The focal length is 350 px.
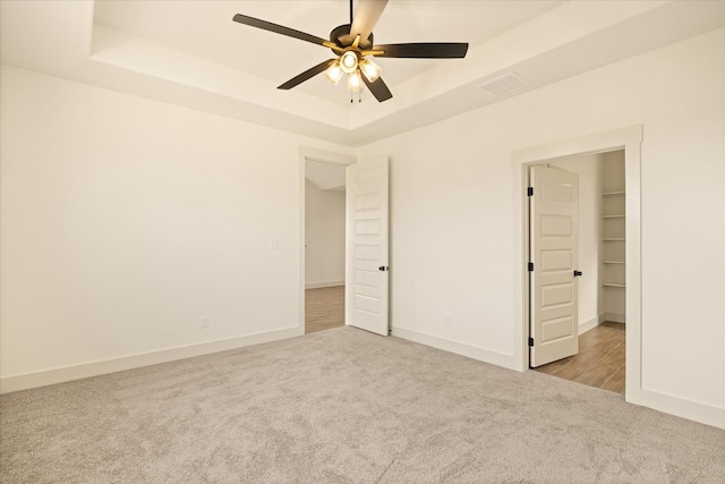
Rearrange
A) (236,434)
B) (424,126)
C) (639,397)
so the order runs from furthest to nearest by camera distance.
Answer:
(424,126) > (639,397) > (236,434)

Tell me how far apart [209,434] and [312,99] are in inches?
142

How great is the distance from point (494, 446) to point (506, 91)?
10.0 ft

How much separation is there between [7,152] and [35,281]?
1121mm

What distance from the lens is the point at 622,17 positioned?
7.78ft

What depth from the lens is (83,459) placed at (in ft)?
6.81

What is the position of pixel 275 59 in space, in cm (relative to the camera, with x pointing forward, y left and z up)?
(349, 85, 179)

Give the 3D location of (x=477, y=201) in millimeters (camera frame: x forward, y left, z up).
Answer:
(3943, -1279, 454)

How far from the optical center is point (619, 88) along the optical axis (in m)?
2.91

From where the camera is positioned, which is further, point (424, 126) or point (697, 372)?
point (424, 126)

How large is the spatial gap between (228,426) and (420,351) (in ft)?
7.65

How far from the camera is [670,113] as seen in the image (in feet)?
8.73

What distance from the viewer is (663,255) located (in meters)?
2.68

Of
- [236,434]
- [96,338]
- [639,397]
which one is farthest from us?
[96,338]

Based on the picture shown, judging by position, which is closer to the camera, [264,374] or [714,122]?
[714,122]

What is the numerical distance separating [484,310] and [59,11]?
4313 mm

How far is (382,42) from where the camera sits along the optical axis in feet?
10.5

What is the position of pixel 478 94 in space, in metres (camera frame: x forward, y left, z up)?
(3.54, -1.16, 1.47)

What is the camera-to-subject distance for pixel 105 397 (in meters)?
2.89

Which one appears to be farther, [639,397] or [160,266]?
[160,266]

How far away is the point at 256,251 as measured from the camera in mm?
4500

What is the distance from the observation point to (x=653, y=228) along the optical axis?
2.72 m

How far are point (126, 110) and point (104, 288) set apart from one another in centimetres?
178
